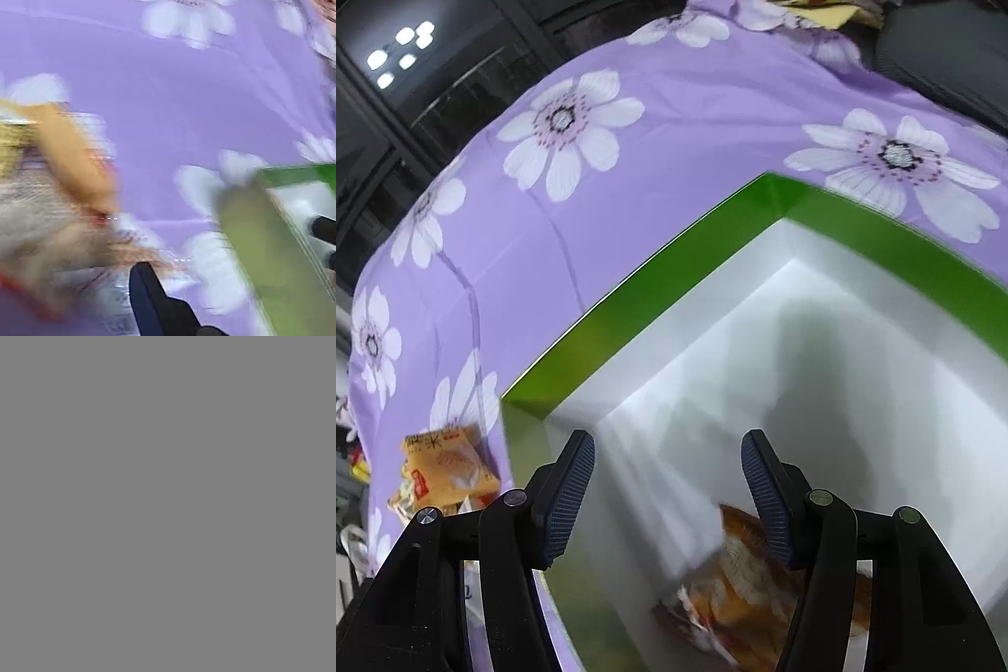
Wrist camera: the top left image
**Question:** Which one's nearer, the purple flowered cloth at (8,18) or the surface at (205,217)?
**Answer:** surface at (205,217)

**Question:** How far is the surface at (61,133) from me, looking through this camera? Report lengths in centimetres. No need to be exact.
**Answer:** 22

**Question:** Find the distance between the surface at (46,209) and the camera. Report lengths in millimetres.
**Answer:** 202

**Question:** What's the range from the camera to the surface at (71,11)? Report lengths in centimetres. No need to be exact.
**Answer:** 46

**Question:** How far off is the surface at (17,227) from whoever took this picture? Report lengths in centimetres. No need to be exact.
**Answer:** 19

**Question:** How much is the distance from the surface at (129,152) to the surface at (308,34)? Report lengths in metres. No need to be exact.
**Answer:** 0.63

